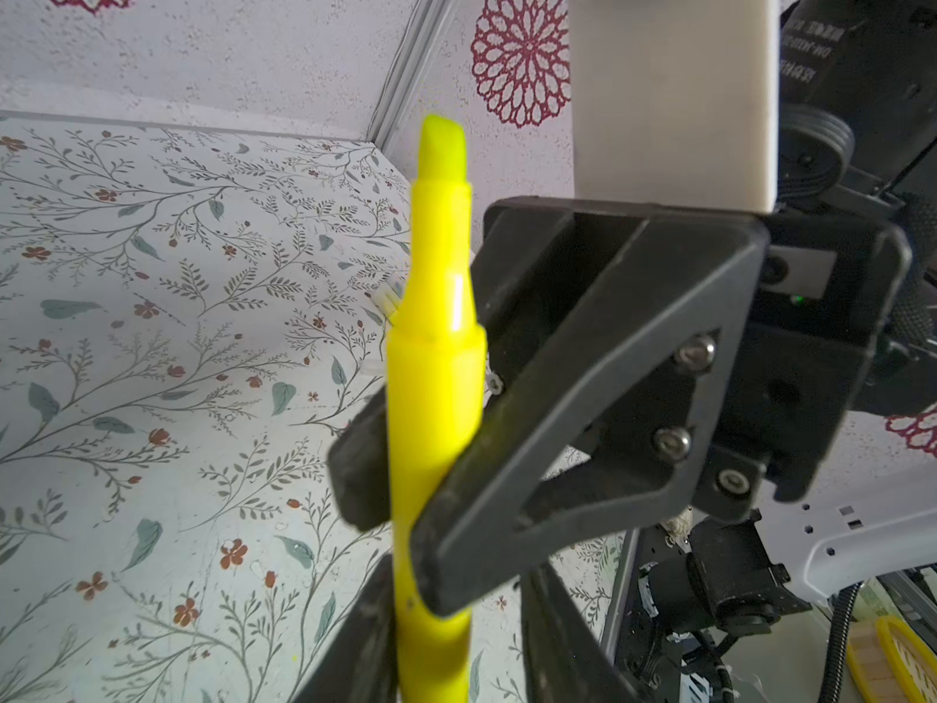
The bright yellow pen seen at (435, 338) is located six centimetres from the end effector's fingertips.
